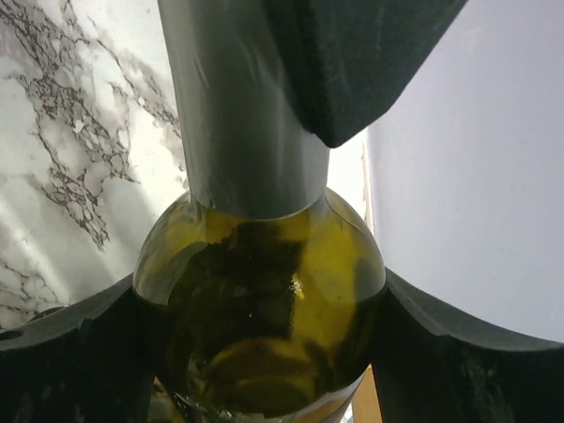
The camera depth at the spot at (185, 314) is 8 cm.
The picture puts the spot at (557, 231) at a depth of 37 cm.
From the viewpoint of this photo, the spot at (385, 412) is 11 cm away.
